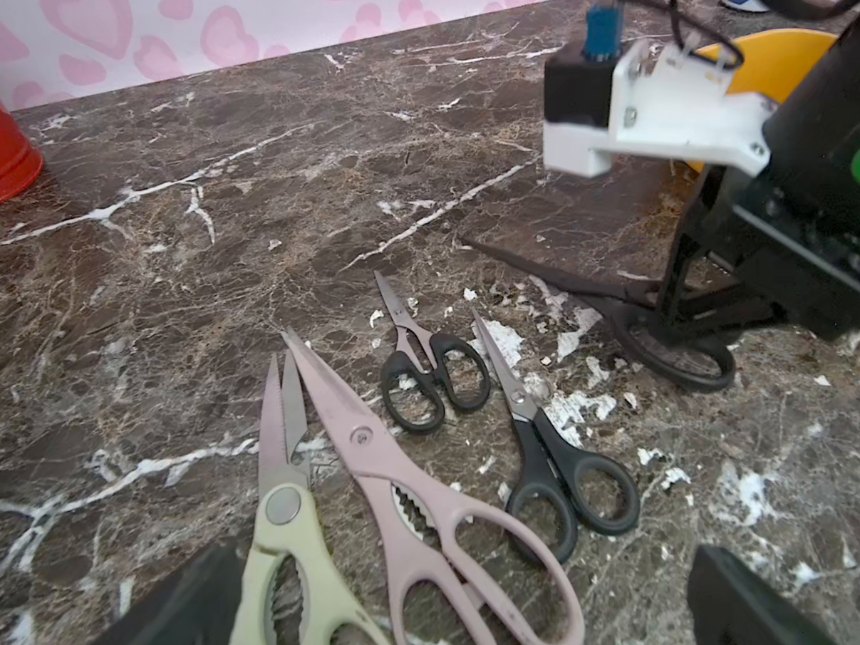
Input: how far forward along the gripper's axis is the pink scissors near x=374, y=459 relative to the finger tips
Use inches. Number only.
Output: 4.5
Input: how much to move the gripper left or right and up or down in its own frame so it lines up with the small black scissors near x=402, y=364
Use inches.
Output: left: 1.3, then down: 2.5
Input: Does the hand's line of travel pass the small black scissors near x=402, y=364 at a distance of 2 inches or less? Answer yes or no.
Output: no
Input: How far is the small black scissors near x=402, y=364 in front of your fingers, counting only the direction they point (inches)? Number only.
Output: 6.4
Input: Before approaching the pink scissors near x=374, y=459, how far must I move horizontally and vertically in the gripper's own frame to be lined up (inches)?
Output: left: 1.7, then down: 3.3
